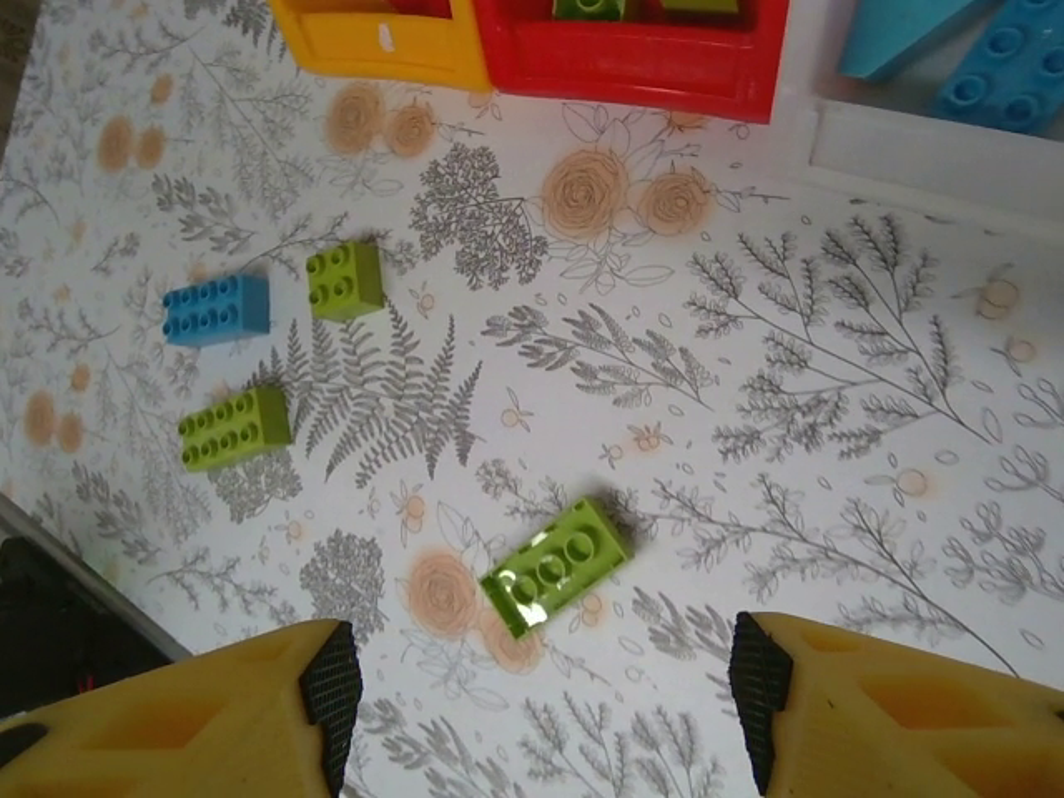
Question: I need the width of the light blue lego located at (226, 308). Answer in inches.
Answer: 1.3

Question: which of the white container and the light blue lego located at (226, 308) does the camera see from farther away
Answer: light blue lego

Question: How far does the camera sit from the light-blue plastic brick located at (891, 32), in inches?
Answer: 8.0

